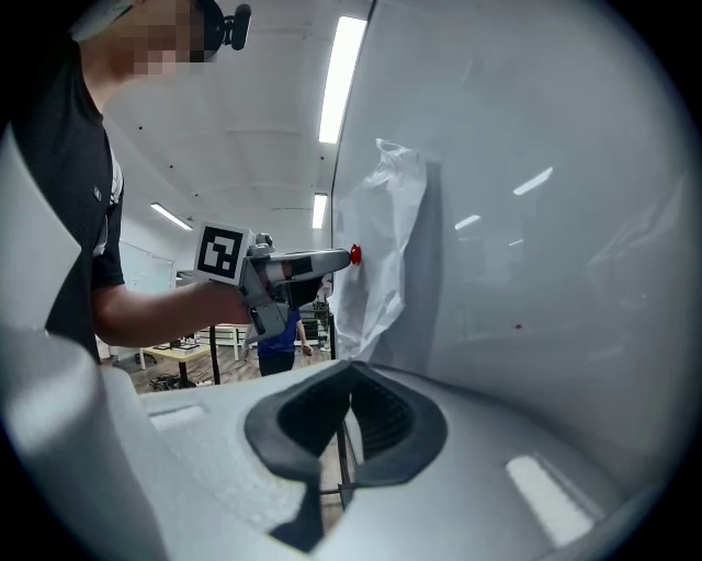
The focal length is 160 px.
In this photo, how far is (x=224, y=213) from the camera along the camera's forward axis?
3.68 meters

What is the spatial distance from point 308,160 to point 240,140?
1263 millimetres

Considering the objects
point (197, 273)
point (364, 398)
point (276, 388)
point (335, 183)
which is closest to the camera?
point (276, 388)

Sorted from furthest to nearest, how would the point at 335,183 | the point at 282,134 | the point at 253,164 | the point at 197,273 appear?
the point at 253,164
the point at 282,134
the point at 335,183
the point at 197,273

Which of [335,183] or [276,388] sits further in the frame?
[335,183]

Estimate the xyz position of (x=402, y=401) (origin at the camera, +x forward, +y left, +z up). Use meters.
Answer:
(0.066, -0.024, -0.058)

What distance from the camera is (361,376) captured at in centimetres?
9.5

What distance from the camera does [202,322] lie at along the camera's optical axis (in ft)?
0.58

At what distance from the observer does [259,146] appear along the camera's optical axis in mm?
2192

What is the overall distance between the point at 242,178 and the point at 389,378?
4.20m

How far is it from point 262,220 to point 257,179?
150.0 cm

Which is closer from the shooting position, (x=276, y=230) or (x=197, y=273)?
(x=197, y=273)

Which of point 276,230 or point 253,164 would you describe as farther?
point 276,230

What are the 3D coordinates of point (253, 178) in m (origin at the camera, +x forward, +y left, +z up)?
(2.881, 2.062, 2.141)

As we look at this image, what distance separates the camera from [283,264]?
7.92 inches

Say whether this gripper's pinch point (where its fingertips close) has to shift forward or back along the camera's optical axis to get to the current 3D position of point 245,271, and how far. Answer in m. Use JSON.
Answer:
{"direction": "forward", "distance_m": 0.066}

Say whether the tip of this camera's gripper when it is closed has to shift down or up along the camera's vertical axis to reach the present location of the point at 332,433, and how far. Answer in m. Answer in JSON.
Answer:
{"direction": "down", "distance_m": 0.049}

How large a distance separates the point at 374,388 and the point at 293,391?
0.146 feet

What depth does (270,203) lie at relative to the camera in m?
3.74

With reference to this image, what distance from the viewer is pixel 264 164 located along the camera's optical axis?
260.7cm

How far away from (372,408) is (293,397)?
5.0 cm

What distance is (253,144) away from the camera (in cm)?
212.7

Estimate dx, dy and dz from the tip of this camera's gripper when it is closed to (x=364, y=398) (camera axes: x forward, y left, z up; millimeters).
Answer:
(-14, -15, -23)

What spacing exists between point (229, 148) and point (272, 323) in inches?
143.53

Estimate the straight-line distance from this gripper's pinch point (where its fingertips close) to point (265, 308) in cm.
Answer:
14.4

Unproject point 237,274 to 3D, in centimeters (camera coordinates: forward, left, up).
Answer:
(16.7, 13.0, 0.6)

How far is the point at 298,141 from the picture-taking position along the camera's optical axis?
7.279 ft
